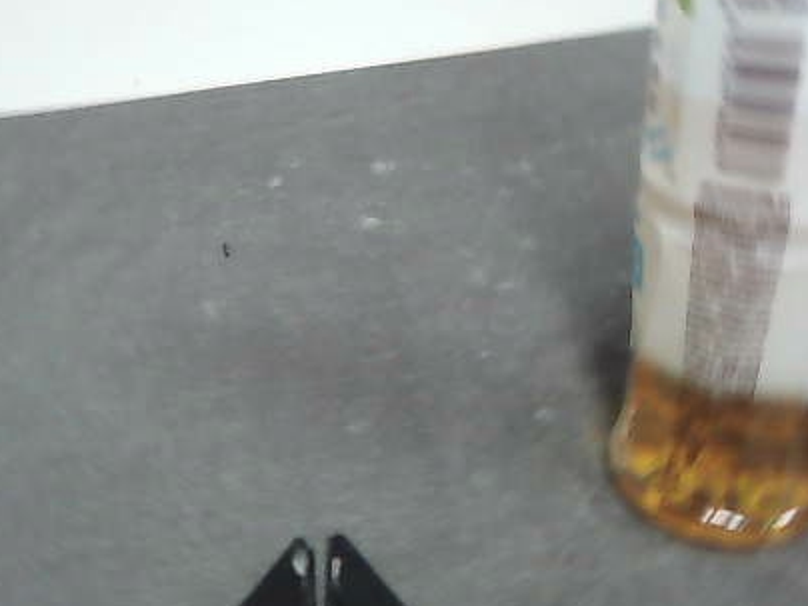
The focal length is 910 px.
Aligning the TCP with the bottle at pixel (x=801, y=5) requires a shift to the right.
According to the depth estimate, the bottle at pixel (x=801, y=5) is 18.3 cm from the camera.
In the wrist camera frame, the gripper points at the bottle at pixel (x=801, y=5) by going up.
